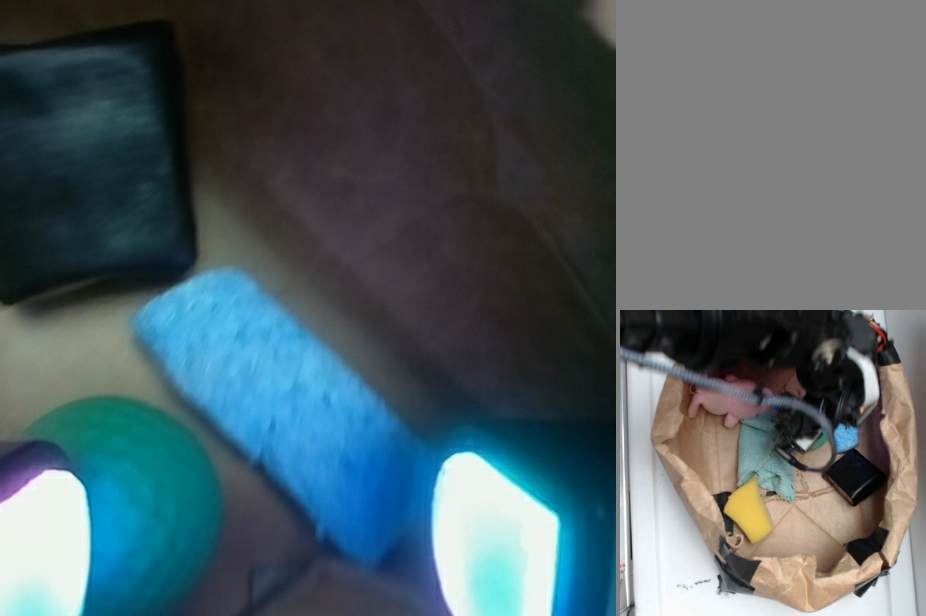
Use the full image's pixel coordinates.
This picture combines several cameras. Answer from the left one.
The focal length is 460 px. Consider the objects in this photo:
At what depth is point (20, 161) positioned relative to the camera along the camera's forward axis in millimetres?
76

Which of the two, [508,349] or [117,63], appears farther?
[508,349]

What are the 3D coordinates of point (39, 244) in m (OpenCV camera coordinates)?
(-0.051, -0.012, 0.080)

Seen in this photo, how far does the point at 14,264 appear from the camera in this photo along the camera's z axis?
0.080 m

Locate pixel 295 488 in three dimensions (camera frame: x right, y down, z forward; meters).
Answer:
(-0.002, 0.041, 0.103)

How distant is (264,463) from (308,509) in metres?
0.015

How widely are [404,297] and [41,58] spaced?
0.301 feet

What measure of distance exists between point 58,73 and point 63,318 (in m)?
0.052

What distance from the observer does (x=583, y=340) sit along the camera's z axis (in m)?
0.123

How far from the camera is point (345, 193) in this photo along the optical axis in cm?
11.4

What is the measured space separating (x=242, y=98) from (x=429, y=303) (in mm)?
67

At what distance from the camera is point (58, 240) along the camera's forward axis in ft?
0.267

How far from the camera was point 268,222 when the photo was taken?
0.360 feet

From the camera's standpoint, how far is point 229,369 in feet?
0.338

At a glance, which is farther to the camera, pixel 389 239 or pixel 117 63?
pixel 389 239

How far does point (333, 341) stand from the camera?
0.111 m

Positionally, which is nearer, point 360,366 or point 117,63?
point 117,63
